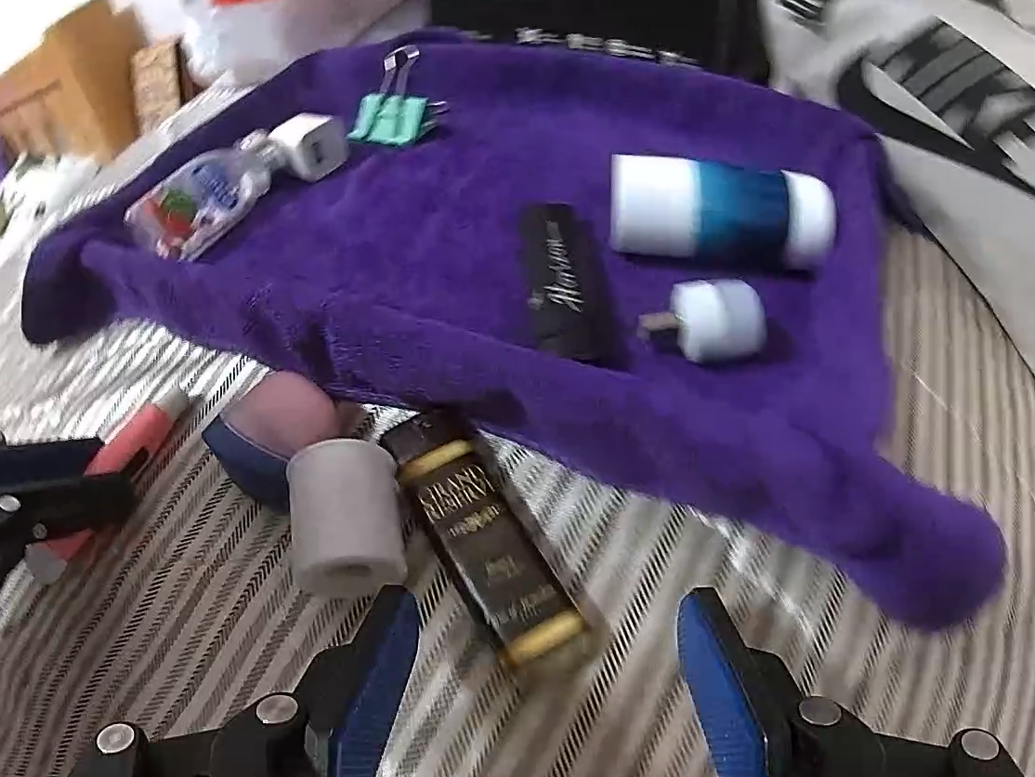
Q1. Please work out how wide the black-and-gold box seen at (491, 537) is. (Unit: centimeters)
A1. The black-and-gold box seen at (491, 537) has a width of 2.3 centimeters.

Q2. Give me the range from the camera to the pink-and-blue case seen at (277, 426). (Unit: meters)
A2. The distance from the camera to the pink-and-blue case seen at (277, 426) is 0.147 meters.

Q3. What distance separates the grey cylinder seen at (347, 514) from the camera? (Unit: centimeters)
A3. From the lens, the grey cylinder seen at (347, 514) is about 12.8 centimeters away.

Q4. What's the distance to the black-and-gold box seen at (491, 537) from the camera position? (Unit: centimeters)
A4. The camera sees the black-and-gold box seen at (491, 537) at a depth of 13.8 centimeters.

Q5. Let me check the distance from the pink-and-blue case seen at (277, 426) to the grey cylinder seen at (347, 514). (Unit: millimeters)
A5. The pink-and-blue case seen at (277, 426) and the grey cylinder seen at (347, 514) sit about 41 millimeters from each other.

